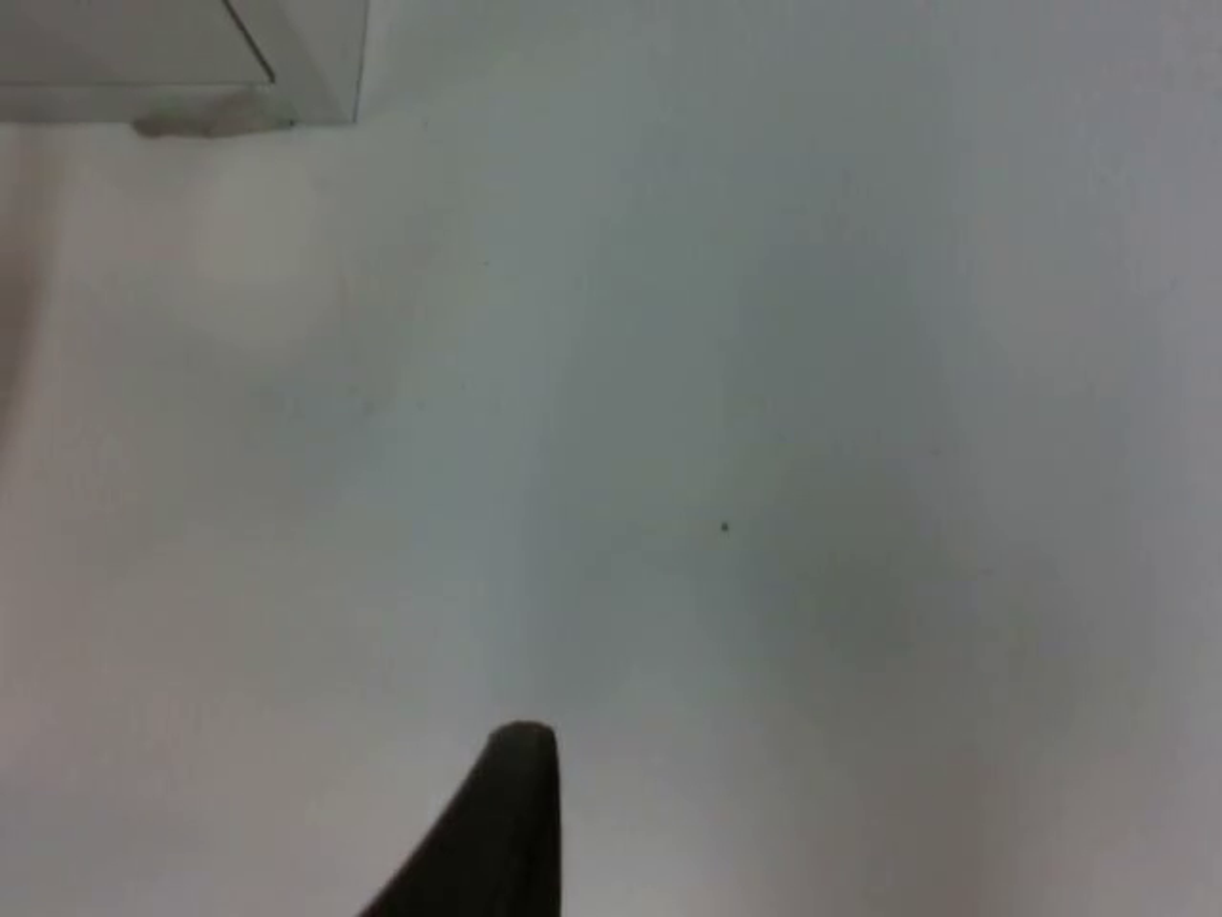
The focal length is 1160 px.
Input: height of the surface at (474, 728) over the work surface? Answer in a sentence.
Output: Its height is 0.0 cm.
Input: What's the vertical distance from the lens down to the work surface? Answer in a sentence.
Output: The camera is at 32.9 cm.
